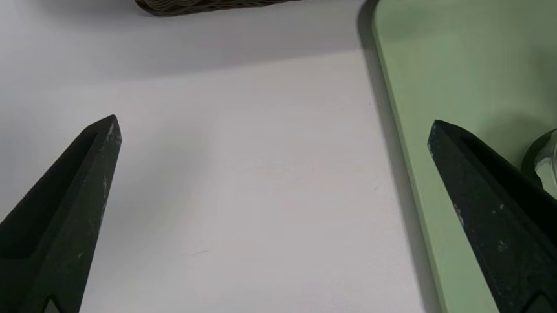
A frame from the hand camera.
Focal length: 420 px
Operator: From the camera's point of view, how much farther is the spot at (x=341, y=231) than the spot at (x=505, y=297)? (in inches)
Robot: 7.4
Operator: For this image, determine the depth of the spot at (x=400, y=87). (in inches)
Robot: 12.3
Operator: Is the spot at (x=444, y=2) less than 29 inches from the camera? (Y/N)
Robot: Y
